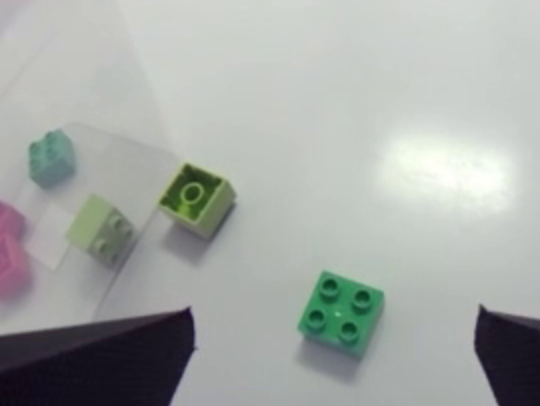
Please work out how wide the bright green four-stud square brick at (341, 313) is. Round it. 3cm wide.
Work out whether the bright green four-stud square brick at (341, 313) or the white bench at (515, 79) is the more distant one. The more distant is the white bench.
So how far is the pale green brick at (99, 233) from the lime brick at (193, 195)? Round it. About 6cm, straight-line.
